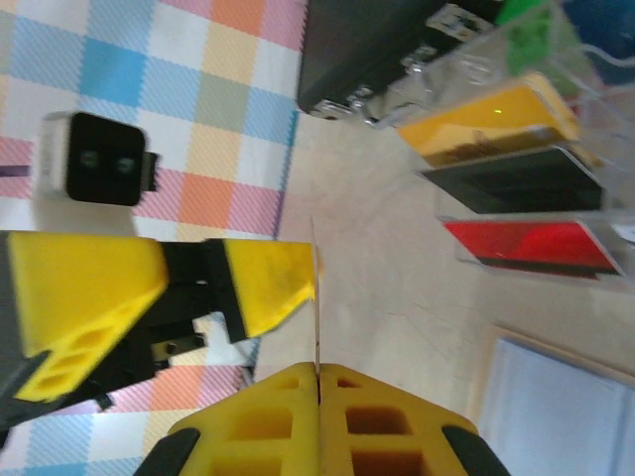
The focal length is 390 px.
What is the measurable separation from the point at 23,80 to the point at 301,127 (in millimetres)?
415

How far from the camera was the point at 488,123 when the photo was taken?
0.586ft

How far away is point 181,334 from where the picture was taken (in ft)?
0.705

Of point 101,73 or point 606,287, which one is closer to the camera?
point 606,287

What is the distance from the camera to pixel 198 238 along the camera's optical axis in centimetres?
69.5

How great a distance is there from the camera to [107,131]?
187 mm

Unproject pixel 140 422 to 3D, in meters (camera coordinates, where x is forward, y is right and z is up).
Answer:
(0.695, -0.310, -0.331)

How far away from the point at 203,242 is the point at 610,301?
223mm

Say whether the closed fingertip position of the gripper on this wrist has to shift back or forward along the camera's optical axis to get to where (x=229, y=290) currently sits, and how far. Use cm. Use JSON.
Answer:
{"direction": "forward", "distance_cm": 12.9}

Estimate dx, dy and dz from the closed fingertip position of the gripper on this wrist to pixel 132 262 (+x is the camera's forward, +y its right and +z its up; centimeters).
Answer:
(1.7, -5.2, 2.9)

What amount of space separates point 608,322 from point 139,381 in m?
0.231

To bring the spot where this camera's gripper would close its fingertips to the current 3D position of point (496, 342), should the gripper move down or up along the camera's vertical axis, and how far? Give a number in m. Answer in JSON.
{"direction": "down", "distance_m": 0.033}

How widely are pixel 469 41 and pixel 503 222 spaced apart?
0.169 meters

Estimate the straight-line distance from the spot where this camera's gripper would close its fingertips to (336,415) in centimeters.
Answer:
2.6

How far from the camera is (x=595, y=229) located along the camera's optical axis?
0.541ft

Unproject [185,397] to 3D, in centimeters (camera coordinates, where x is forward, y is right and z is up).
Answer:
(72.6, -23.9, -29.6)

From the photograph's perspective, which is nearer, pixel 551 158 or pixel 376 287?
pixel 551 158

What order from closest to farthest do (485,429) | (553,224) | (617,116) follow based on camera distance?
(617,116) → (553,224) → (485,429)

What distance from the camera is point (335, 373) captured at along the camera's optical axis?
0.084 meters

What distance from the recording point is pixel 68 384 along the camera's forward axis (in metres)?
0.124

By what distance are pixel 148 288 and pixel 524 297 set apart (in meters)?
0.222

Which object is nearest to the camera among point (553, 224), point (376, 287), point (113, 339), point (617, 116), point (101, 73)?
point (113, 339)

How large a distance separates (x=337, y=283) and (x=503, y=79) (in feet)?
1.055

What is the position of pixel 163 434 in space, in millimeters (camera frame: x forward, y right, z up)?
(716, -277, -362)

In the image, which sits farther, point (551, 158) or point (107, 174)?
point (107, 174)

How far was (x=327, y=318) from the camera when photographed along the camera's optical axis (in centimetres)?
47.0

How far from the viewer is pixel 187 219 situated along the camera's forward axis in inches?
26.89
